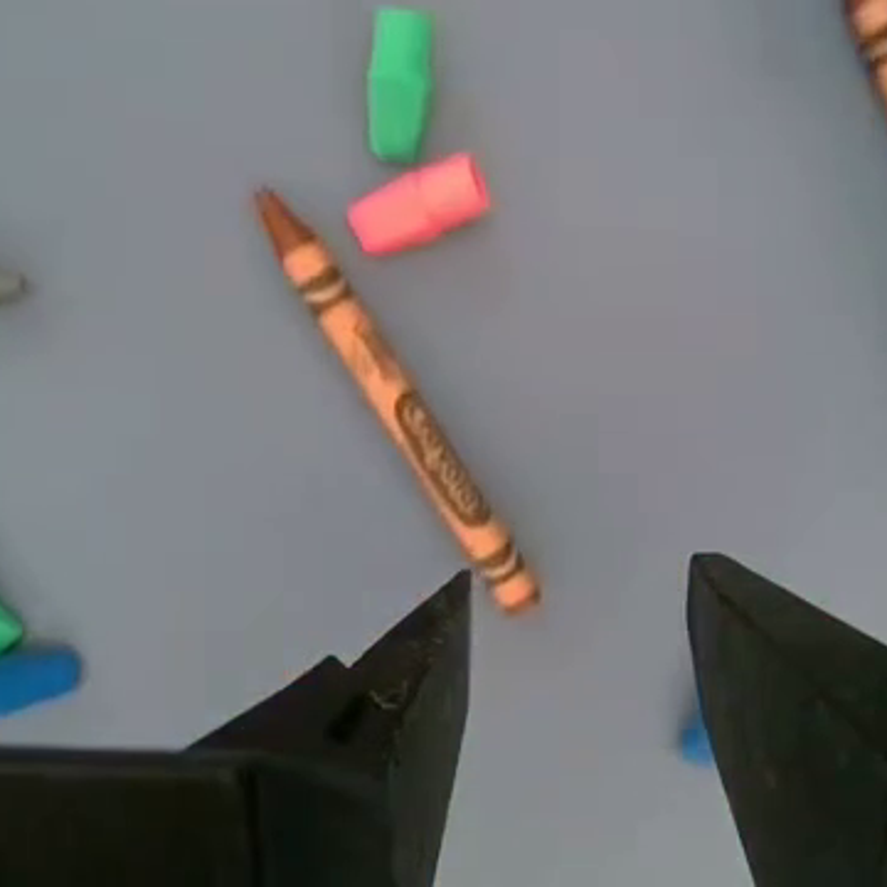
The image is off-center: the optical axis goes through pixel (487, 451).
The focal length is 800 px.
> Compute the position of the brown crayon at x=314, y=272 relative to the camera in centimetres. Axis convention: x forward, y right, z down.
14.4, -3.1, -3.2
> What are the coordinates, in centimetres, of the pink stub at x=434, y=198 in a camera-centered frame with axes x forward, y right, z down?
14.0, -0.9, -4.5
